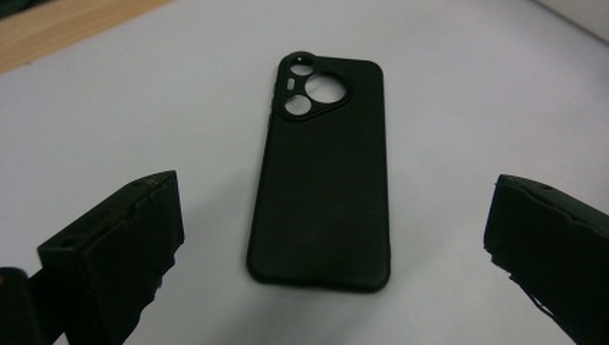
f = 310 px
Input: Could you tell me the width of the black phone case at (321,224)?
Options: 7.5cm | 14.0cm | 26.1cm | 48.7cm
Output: 7.5cm
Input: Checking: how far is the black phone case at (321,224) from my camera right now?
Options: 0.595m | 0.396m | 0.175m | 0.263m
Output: 0.175m
